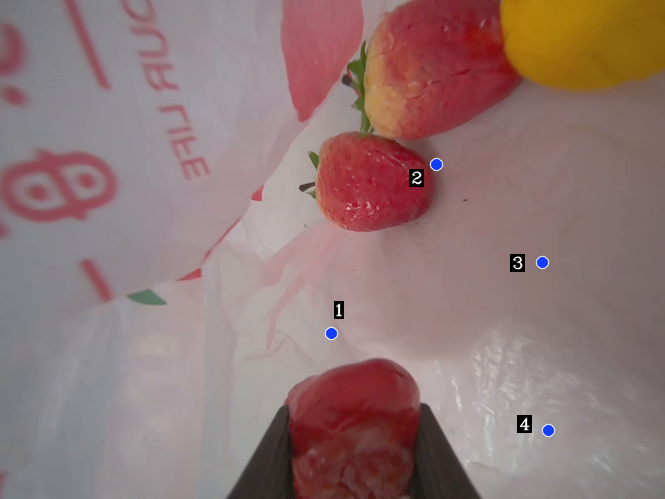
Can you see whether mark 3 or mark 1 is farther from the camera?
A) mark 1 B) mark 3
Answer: A) mark 1
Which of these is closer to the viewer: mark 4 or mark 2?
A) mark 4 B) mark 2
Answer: A) mark 4
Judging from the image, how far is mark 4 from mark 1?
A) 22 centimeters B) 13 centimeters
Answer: B) 13 centimeters
